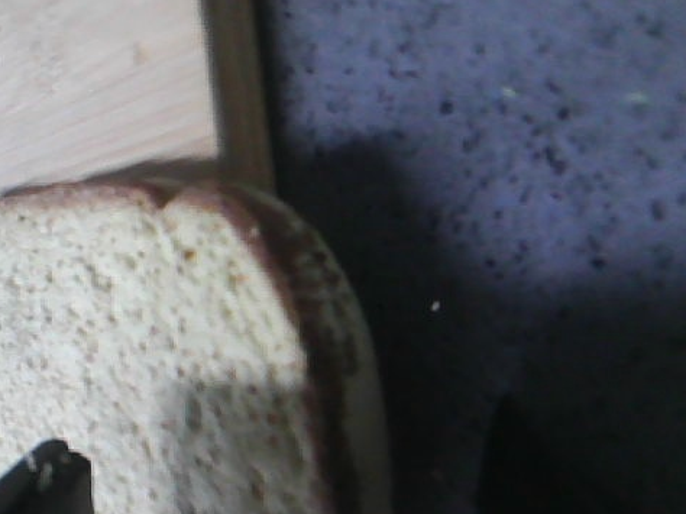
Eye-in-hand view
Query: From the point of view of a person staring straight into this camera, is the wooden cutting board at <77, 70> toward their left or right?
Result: right
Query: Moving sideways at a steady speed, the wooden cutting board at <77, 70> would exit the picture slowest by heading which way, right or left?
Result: right
